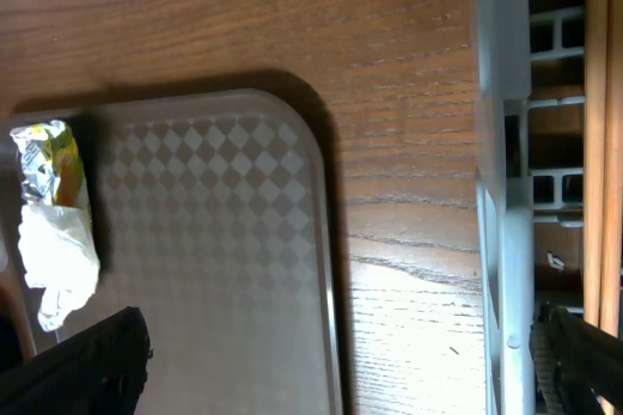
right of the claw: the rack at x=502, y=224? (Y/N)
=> Y
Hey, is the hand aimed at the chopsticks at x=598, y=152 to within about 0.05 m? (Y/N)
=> N
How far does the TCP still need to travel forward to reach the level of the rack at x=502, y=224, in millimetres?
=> Something like 21 mm.
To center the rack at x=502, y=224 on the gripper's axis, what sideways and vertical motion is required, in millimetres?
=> The gripper should go 46 mm right and 21 mm up.
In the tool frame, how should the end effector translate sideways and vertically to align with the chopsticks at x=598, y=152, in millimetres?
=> Go 107 mm right and 24 mm up.
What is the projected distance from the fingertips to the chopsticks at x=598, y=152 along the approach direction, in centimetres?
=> Looks like 7.7 cm.
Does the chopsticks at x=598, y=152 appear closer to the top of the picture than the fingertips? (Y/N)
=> Y.
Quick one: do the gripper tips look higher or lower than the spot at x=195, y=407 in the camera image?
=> The gripper tips are higher in the camera image.
